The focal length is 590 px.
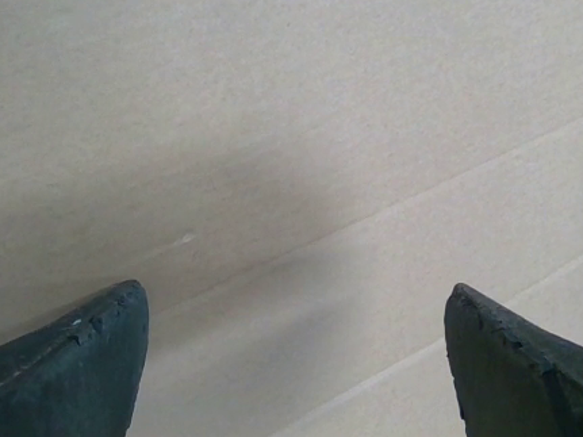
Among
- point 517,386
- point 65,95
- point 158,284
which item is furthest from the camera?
point 158,284

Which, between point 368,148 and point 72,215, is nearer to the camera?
point 72,215

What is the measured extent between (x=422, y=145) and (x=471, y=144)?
0.064ft

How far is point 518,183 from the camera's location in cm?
19.9

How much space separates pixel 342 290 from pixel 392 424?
0.07m

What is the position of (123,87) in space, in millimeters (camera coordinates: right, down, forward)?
(-37, -29, 131)

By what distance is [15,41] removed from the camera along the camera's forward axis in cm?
11.9

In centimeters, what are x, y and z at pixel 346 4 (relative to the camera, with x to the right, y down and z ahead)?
(1.4, -5.4, 14.9)

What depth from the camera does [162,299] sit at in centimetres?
15.2

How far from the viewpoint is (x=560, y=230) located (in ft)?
0.72

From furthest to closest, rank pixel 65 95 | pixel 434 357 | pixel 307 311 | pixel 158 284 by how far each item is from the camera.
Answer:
pixel 434 357 > pixel 307 311 > pixel 158 284 > pixel 65 95

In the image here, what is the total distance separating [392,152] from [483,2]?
50 mm

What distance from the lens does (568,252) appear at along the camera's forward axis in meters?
0.23

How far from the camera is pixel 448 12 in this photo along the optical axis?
164 millimetres

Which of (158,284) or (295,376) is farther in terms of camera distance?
(295,376)

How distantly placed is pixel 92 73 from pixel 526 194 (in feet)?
0.49

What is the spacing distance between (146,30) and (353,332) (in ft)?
0.36

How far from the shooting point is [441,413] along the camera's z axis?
0.725 feet

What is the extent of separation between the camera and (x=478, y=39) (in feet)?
0.56

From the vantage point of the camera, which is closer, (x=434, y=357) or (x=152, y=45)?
(x=152, y=45)

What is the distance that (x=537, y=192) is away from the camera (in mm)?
205

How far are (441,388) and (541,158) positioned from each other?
9.1 centimetres

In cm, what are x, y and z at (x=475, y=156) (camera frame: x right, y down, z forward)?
(5.9, -2.0, 18.6)
